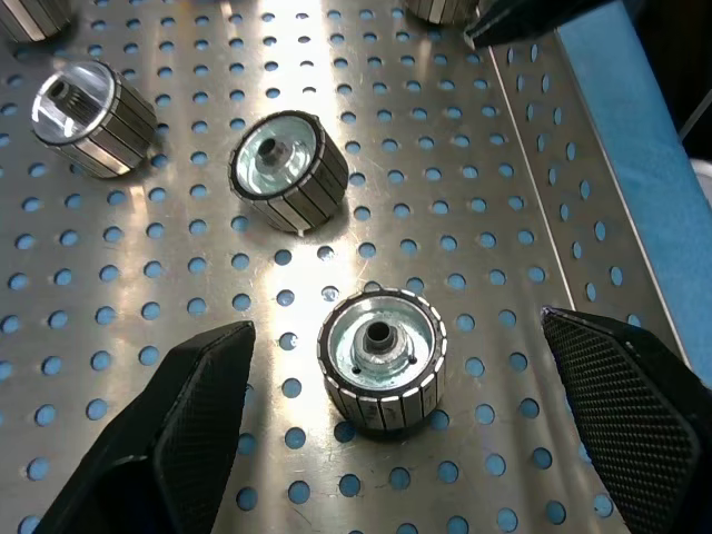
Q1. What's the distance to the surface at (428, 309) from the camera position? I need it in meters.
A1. 0.121 m

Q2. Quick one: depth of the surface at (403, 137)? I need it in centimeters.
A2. 16.3 cm

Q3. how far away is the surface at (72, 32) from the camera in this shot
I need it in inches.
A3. 7.2 in

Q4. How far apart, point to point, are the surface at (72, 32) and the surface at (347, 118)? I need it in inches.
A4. 4.9 in

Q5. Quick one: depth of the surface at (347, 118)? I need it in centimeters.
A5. 16.8 cm

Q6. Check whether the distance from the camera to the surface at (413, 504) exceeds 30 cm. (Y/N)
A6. N

